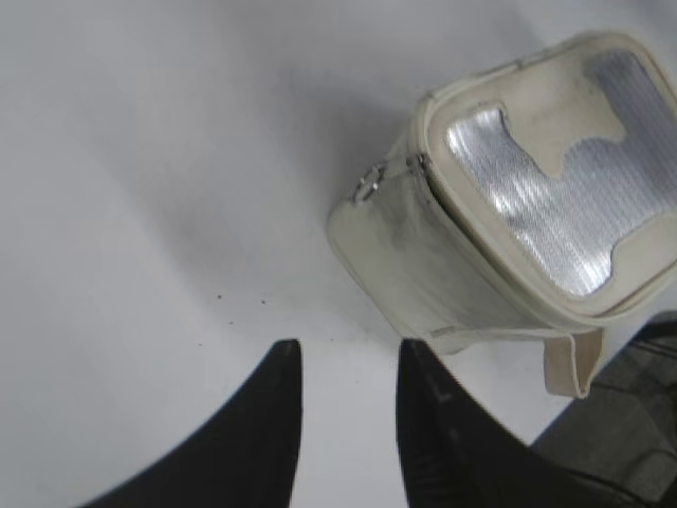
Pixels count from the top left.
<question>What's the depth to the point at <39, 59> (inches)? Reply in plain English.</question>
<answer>From the lens, the point at <39, 59> is about 13.7 in away.</answer>
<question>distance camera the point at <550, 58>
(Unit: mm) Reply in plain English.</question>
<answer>Looking through the camera, the point at <550, 58> is about 288 mm away.</answer>
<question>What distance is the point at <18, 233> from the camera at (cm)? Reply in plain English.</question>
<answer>In this image, the depth of the point at <18, 233> is roughly 31.1 cm.</answer>
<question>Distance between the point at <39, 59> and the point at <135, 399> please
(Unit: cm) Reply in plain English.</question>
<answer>The estimated distance from the point at <135, 399> to the point at <39, 59> is 23.0 cm.</answer>
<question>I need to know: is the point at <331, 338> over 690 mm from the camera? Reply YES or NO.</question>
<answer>NO.</answer>
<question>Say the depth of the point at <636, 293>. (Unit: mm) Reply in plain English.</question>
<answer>The depth of the point at <636, 293> is 267 mm.</answer>
